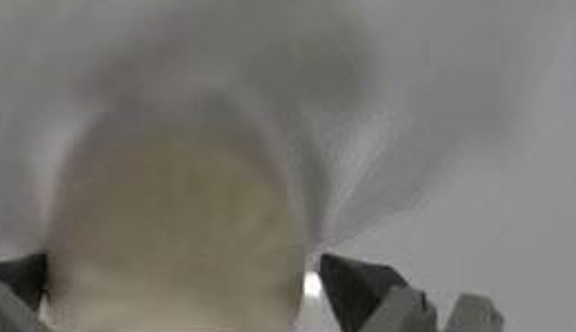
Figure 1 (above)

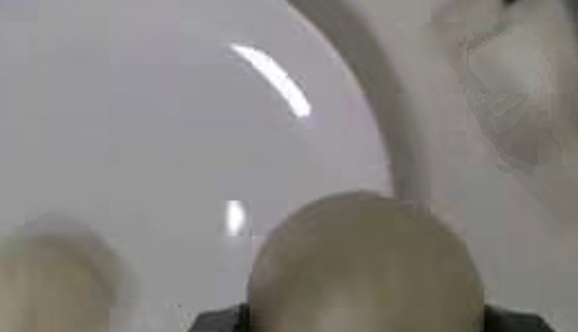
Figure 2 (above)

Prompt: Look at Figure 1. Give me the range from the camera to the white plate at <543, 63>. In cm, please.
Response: around 25.4 cm

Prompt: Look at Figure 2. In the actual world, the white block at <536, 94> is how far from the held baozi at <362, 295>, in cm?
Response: around 9.5 cm

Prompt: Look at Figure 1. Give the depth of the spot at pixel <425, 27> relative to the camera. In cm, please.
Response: around 24.5 cm

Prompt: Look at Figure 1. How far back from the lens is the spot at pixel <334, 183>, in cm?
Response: around 24.9 cm

